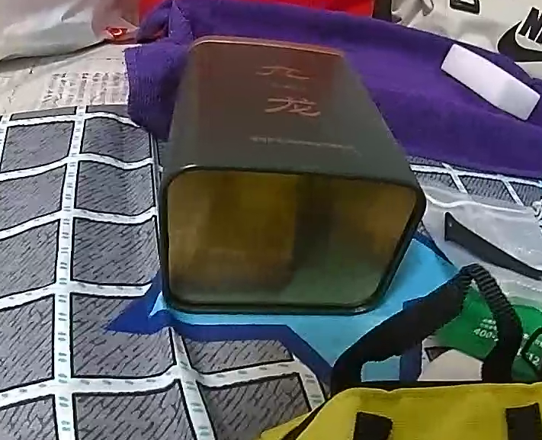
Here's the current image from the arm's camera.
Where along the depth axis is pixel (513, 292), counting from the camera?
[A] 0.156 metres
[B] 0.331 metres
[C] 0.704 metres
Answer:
A
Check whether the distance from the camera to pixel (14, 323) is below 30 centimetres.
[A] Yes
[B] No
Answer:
A
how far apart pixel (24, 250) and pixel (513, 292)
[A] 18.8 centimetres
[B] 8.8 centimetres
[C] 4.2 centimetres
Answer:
A
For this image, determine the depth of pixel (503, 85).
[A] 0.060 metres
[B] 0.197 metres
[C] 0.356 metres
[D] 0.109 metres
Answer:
C
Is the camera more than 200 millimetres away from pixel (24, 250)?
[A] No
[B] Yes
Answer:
A
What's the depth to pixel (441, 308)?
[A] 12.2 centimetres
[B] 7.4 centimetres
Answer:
A
